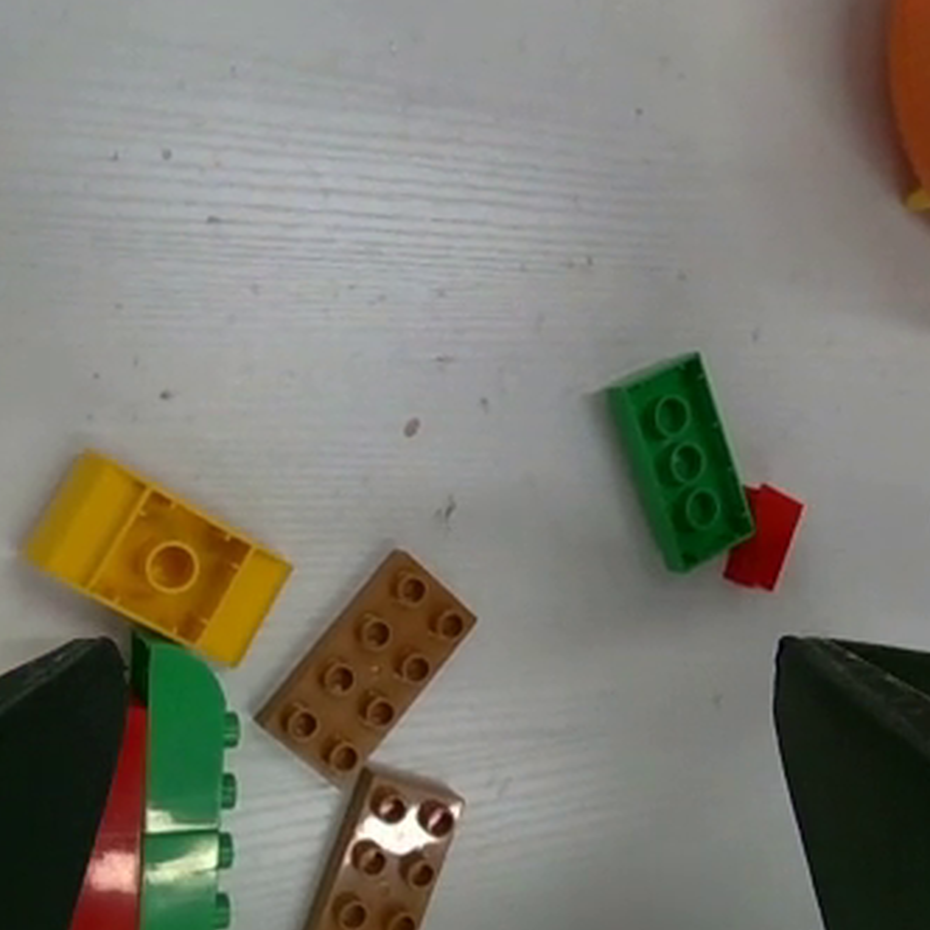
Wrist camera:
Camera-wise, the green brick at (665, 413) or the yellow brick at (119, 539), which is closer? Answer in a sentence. Looking at the green brick at (665, 413) and the yellow brick at (119, 539), what sits nearer the lens is the yellow brick.
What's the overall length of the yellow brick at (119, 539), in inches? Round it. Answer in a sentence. The maximum extent of the yellow brick at (119, 539) is roughly 2 inches.
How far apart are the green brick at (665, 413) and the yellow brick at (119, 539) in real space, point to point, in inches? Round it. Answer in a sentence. distance from the green brick at (665, 413) to the yellow brick at (119, 539) is roughly 7 inches
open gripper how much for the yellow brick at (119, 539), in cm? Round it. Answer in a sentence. Side to side, the width of the yellow brick at (119, 539) is about 3 centimetres.
